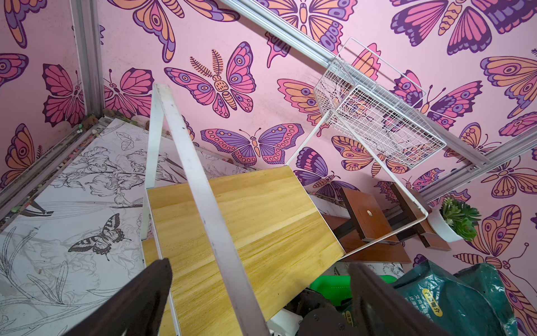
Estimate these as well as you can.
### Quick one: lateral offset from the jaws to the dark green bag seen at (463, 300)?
26.0 cm right.

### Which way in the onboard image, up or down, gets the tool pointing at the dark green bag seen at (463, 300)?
Down.

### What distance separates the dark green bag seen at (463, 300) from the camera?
24.0 cm.

